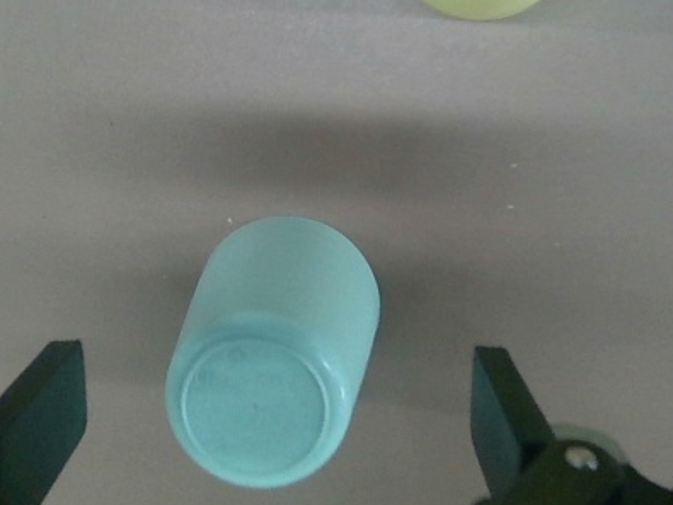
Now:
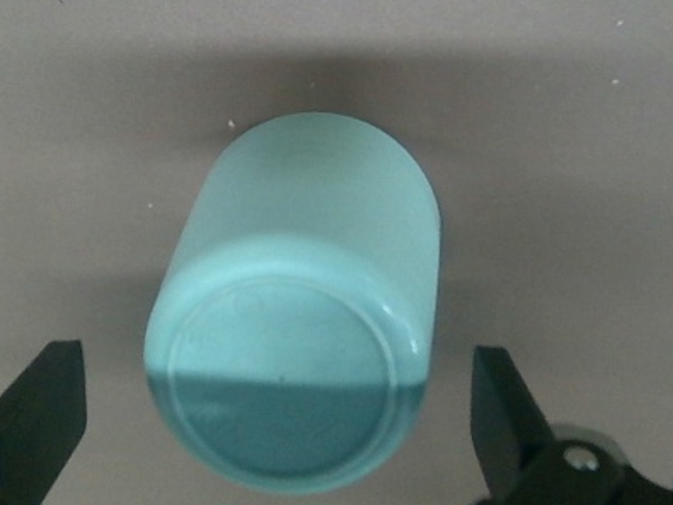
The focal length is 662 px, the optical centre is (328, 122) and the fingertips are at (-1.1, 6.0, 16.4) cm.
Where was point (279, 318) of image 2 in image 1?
[256, 367]
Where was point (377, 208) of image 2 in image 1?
[328, 295]
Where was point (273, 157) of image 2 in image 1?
[258, 252]
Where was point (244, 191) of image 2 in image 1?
[236, 276]
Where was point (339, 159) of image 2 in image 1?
[306, 257]
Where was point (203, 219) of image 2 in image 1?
[208, 290]
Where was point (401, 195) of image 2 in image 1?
[349, 284]
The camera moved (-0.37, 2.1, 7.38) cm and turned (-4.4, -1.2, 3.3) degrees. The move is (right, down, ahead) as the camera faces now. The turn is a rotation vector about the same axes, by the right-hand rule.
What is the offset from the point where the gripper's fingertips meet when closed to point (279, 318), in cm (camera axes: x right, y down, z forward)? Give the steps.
Same point in image 1: (256, 367)
Lens distortion: small
Corrected for the turn = (256, 367) rotated by (4.4, 1.2, -3.3) degrees = (284, 314)
Parallax in x = 284 - 279 = 5 px, too small to triangulate
Estimated depth: about 12.1 cm
Right of the camera = (x - centre x) * depth / focal length = (279 - 328) * 12.1 / 662 = -0.9 cm
Down from the camera = (y - centre y) * depth / focal length = (318 - 122) * 12.1 / 662 = 3.6 cm
From the fingertips = (right, down, depth) - fingertips = (-0.9, 3.6, 12.1) - (-1.1, 6.0, 16.4) = (0.2, -2.4, -4.3) cm
Would the fingertips close on that exact spot? no
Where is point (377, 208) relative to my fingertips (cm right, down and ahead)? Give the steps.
Same point in image 1: (328, 295)
Lens distortion: small
Corrected for the turn = (328, 295) rotated by (4.4, 1.2, -3.3) degrees = (350, 241)
Parallax in y = 241 - 208 = 33 px
Pixels from centre = 241 - 122 = 119 px
Depth = (focal length * move down - pixels from centre * move ahead) / parallax = (662 * 2.1 - 119 * 7.38) / 33 = (1390.2 - 878.22) / 33 = 511.98 / 33 = 15.5 cm
Right of the camera = (x - centre x) * depth / focal length = (377 - 328) * 15.5 / 662 = 1.1 cm
Down from the camera = (y - centre y) * depth / focal length = (208 - 122) * 15.5 / 662 = 2.0 cm
From the fingertips = (right, down, depth) - fingertips = (1.1, 2.0, 15.5) - (-1.1, 6.0, 16.4) = (2.2, -4.0, -0.9) cm
Would the fingertips close on that exact spot? no
